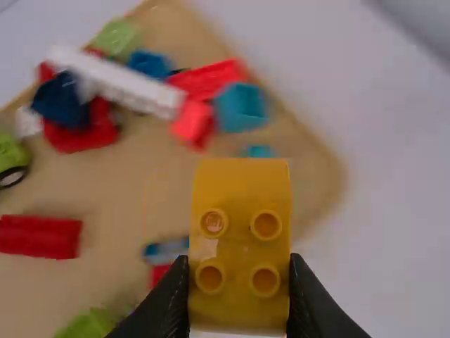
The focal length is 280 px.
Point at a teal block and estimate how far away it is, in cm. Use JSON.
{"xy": [240, 107], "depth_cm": 22.1}
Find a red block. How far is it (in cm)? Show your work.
Position in the image: (41, 237)
Edges: (38, 257), (41, 217)
Apparent size = √((41 - 38)² + (257 - 217)²) = 40 px
Actual size ≈ 3.2 cm
Distance = focal length · actual size / apparent size = 280 · 3.2 / 40 = 22.4 cm
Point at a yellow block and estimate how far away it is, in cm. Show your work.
Position in the image: (240, 240)
Edges: (189, 243), (291, 246)
Apparent size = √((291 - 189)² + (246 - 243)²) = 102 px
Actual size ≈ 3.2 cm
Distance = focal length · actual size / apparent size = 280 · 3.2 / 102 = 8.8 cm
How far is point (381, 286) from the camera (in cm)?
20.5
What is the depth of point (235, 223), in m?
0.088
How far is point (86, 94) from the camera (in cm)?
22.0
